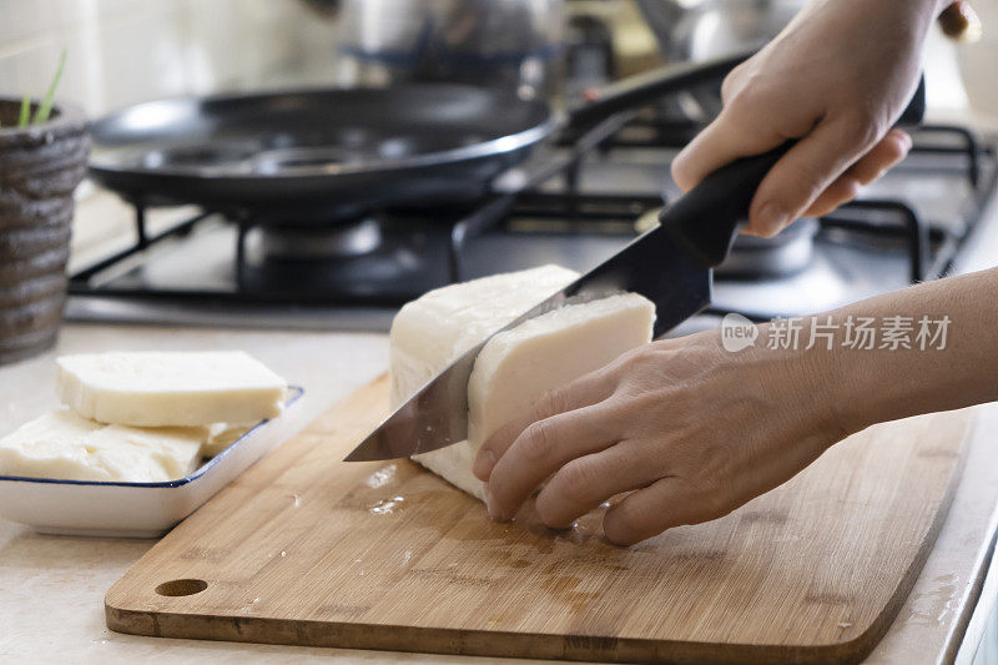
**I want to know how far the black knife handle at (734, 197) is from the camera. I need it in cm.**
79.1 centimetres

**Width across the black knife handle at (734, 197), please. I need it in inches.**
1.0 inches

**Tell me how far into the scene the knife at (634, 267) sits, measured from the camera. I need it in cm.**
80.5 centimetres

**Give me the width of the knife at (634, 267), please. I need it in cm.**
3.6 centimetres

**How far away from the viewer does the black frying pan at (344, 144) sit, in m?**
1.150 metres

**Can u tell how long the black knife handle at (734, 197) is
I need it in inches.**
4.9 inches

